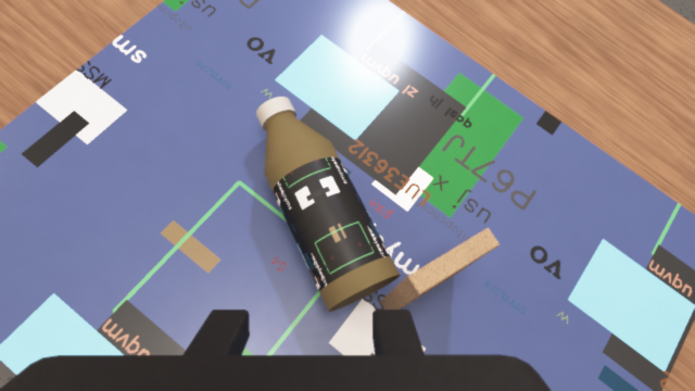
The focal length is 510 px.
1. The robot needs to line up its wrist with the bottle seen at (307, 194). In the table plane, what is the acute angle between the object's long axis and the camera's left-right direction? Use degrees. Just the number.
64
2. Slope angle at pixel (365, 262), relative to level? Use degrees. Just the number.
8
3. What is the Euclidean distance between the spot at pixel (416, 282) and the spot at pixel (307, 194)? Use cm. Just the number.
10.4
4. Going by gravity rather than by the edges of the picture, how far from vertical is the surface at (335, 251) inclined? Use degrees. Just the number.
67
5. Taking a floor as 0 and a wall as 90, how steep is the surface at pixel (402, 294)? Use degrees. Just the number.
90
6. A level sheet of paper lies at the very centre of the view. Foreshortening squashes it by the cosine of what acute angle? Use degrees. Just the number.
22
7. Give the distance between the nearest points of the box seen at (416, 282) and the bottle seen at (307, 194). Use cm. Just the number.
0.7
